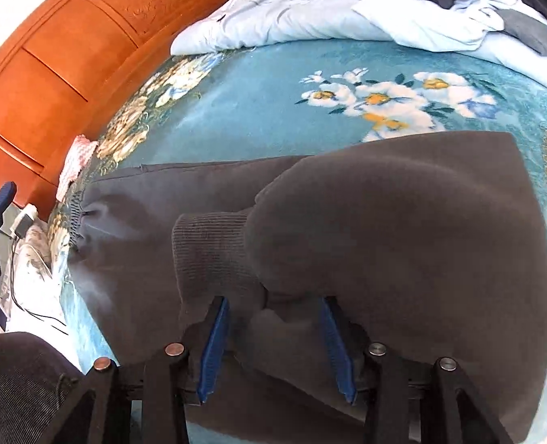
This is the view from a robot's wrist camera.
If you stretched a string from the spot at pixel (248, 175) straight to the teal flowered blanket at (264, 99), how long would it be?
Approx. 0.16 m
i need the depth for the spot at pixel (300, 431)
Approx. 0.11 m
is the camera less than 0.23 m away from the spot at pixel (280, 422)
Yes
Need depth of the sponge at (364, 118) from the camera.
The camera can't see the sponge from here.
